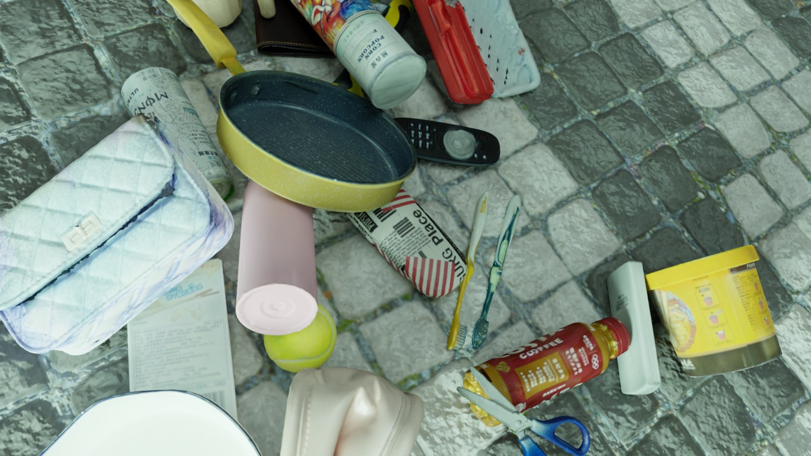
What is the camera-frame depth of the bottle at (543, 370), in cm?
57.6
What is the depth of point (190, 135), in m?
0.552
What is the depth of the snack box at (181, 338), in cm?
51.8
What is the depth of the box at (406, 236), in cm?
61.0
